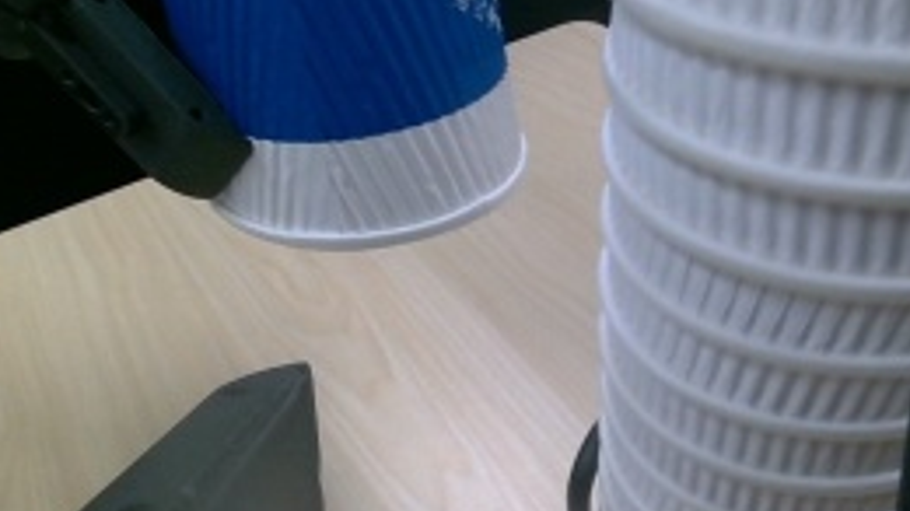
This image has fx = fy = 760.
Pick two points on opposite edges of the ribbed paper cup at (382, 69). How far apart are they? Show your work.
True span: about 5.8 cm
Opposite edges: (220, 100), (502, 47)
Span in pixels = sqrt((502 - 220)^2 + (100 - 47)^2) = 287 px
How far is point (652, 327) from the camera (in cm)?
13.3
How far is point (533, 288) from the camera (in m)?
0.435
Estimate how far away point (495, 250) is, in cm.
46.2
